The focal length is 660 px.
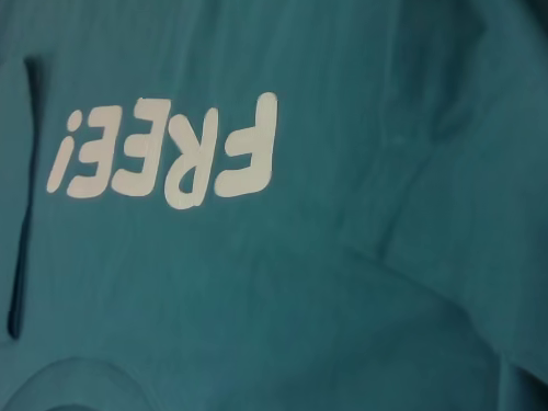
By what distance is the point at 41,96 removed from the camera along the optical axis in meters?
0.43

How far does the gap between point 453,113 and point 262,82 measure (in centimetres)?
10.2

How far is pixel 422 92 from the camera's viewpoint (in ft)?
0.83

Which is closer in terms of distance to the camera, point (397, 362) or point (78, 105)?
point (397, 362)

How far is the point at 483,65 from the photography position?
239mm

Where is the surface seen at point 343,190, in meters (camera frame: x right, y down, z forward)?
(0.028, -0.006, 0.266)

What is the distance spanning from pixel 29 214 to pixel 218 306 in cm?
17.4

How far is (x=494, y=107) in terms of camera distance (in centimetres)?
23.2

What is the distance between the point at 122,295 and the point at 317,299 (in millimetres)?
121

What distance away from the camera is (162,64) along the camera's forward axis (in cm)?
36.4

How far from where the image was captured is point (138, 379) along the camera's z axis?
0.31 m

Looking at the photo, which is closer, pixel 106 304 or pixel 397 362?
pixel 397 362

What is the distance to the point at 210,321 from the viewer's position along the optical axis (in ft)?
0.97

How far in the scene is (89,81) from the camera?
406 millimetres

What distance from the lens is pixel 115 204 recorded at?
35.9 centimetres

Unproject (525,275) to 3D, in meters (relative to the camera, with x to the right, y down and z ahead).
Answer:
(0.078, 0.022, 0.204)

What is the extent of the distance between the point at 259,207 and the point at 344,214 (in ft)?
0.15

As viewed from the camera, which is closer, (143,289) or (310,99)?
(310,99)

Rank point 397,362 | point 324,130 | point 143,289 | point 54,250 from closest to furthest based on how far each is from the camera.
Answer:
1. point 397,362
2. point 324,130
3. point 143,289
4. point 54,250

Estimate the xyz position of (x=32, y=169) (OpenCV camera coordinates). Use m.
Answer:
(-0.150, -0.022, 0.420)

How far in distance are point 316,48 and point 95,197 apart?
15.4 centimetres

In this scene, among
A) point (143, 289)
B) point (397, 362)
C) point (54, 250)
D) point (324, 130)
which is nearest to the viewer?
point (397, 362)

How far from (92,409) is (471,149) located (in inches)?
8.72
